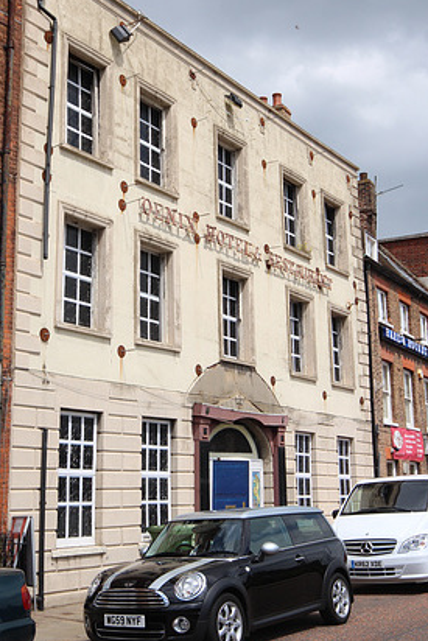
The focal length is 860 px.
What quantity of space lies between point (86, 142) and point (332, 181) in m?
10.2

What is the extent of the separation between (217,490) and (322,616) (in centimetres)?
741

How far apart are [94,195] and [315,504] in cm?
1004

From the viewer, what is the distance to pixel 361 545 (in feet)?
46.3

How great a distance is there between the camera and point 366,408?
966 inches

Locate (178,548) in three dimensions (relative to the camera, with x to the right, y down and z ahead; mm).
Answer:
(-422, 2673, 10079)

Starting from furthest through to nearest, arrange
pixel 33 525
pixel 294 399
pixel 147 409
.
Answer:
pixel 294 399 → pixel 147 409 → pixel 33 525

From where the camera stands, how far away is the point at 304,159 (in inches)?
914

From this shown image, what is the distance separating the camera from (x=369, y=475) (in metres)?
24.3

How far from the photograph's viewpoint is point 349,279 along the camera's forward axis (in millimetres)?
24626

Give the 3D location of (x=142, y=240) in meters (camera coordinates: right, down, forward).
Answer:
(-1.41, -1.58, 16.72)

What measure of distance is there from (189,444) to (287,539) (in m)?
6.71

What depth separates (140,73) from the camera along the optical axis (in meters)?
17.5

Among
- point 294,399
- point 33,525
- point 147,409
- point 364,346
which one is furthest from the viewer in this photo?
point 364,346

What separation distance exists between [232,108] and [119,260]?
6.35 meters

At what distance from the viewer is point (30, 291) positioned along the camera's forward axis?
13916mm

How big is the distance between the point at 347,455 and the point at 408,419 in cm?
571

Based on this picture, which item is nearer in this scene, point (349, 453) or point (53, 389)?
point (53, 389)

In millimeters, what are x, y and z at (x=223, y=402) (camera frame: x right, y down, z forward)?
(193, 1727, 18168)

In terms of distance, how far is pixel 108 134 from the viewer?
1625 cm

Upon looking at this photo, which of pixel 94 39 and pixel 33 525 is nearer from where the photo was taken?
pixel 33 525

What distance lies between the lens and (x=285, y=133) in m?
22.5

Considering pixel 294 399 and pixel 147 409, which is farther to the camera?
pixel 294 399
